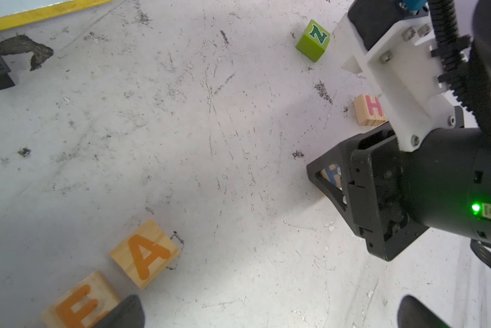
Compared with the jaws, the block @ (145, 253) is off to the left.
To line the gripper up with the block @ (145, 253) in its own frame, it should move 8.3 cm left and 3.2 cm down.
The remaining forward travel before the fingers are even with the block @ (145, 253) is 6.0 cm.
